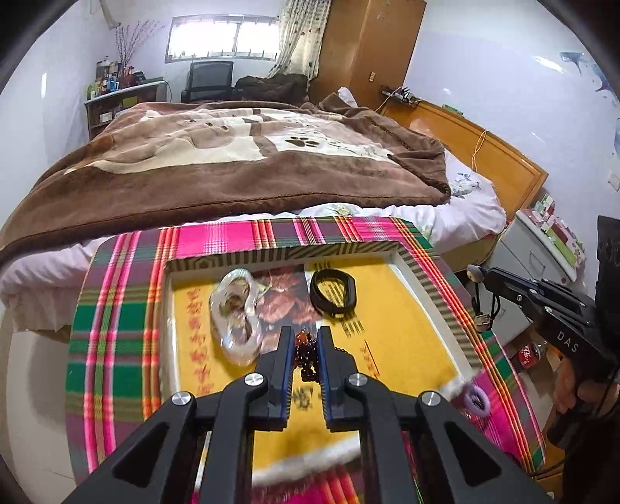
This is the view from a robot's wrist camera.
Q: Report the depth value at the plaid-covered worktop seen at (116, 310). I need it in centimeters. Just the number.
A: 21.1
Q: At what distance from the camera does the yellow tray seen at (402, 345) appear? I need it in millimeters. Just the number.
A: 260
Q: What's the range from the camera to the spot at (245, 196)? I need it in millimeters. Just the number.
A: 484
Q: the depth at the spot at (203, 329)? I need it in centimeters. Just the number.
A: 22.6
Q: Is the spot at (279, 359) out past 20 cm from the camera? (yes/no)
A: No
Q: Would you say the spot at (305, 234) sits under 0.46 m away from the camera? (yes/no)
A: Yes
